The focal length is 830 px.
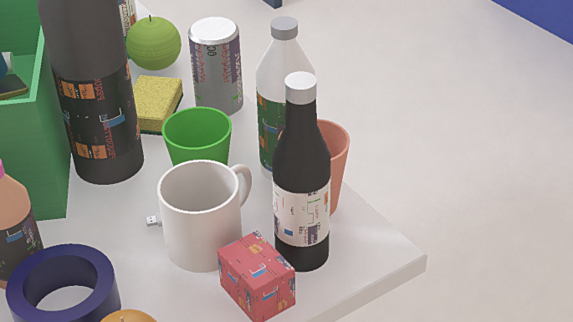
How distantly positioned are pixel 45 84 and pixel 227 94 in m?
0.25

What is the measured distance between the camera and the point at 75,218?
38.61 inches

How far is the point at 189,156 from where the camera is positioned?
957 millimetres

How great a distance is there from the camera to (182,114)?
1005 millimetres

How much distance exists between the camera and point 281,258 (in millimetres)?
849

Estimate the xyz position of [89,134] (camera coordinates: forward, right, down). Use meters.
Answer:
(0.976, -0.232, -0.032)

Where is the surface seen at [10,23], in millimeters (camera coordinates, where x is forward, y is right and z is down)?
(1220, -407, -202)

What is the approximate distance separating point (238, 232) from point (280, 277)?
0.332 ft

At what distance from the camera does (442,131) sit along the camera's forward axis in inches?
91.20

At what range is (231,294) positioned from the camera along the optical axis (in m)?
0.88

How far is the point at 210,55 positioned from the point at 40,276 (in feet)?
1.18

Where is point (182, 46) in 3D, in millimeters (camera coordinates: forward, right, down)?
(1272, -158, -175)

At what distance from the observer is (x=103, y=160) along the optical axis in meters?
1.00

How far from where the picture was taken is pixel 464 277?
6.241 ft

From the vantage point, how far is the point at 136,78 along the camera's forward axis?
1.21 meters
